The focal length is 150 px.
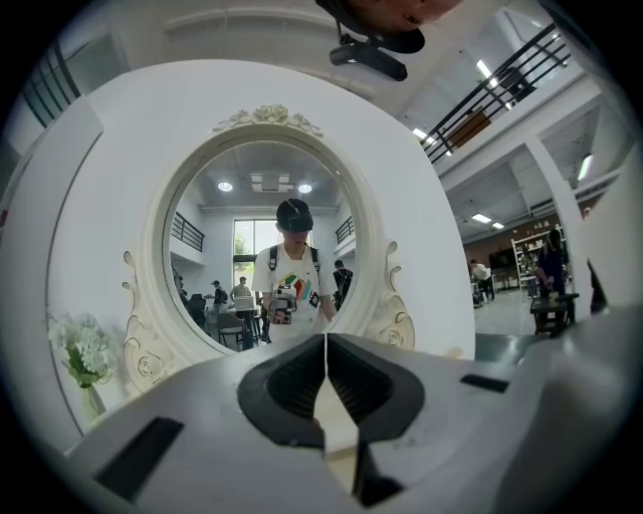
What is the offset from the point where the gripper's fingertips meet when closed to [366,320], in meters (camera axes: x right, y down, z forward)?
(0.080, 0.077, 0.182)

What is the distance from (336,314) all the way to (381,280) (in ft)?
0.409

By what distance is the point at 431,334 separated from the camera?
1.288ft

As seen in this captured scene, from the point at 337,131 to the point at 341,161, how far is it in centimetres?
18.0

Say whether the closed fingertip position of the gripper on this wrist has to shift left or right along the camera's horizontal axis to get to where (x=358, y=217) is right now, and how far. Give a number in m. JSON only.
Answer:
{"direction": "right", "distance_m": 0.080}

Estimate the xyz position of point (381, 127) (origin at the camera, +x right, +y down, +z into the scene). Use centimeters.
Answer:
(28.3, -63.5, 57.9)

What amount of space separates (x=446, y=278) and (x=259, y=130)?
794mm

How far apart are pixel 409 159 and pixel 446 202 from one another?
31.8cm

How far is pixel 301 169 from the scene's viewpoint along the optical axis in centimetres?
38.1

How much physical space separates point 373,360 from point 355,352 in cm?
1.3

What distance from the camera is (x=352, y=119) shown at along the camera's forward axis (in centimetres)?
49.1

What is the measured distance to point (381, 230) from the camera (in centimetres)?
35.1

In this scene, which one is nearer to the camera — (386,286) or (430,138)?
(386,286)

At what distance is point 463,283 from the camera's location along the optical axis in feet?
1.813

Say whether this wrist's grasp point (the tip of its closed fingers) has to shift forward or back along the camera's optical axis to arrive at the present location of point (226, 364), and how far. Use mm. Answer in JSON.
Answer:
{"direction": "back", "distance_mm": 53}

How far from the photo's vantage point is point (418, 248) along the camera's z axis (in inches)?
16.97

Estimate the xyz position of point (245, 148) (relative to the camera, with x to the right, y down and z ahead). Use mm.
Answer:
(-219, -311, 346)

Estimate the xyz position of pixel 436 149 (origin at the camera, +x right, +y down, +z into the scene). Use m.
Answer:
(2.306, -2.221, 2.259)

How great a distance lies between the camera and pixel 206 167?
12.13 inches

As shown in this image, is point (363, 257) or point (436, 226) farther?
point (436, 226)

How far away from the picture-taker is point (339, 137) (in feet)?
1.358

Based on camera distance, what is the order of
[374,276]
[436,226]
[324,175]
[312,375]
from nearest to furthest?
[312,375]
[374,276]
[324,175]
[436,226]

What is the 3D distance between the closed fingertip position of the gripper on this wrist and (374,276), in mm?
233

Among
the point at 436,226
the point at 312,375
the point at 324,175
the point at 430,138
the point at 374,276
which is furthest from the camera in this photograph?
the point at 430,138

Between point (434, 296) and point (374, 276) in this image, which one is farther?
point (434, 296)

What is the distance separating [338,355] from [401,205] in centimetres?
49.0

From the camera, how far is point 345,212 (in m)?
0.375
